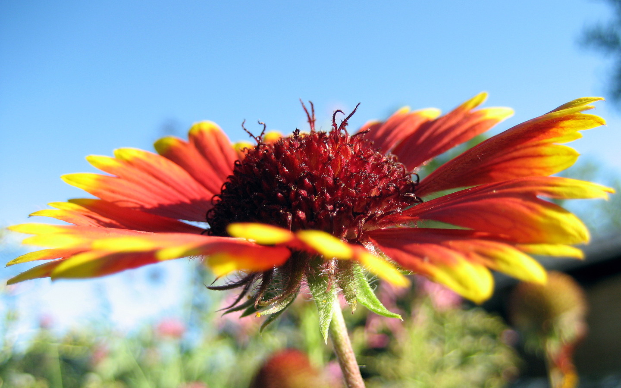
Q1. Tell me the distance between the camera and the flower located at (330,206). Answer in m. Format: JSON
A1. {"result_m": 0.066}

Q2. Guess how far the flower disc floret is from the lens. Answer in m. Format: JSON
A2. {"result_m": 0.068}

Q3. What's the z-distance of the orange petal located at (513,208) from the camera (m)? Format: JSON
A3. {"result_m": 0.050}

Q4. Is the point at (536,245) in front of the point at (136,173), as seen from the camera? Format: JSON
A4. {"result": true}

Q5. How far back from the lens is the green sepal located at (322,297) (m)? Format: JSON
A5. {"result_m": 0.060}

